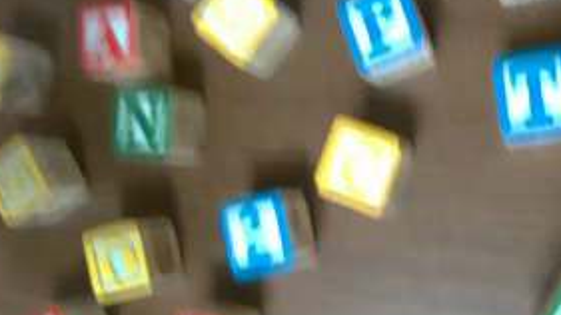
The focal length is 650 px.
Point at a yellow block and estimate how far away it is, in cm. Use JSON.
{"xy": [360, 158], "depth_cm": 26.6}
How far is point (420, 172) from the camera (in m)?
0.291
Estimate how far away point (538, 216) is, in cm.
27.9
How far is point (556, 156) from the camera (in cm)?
27.7
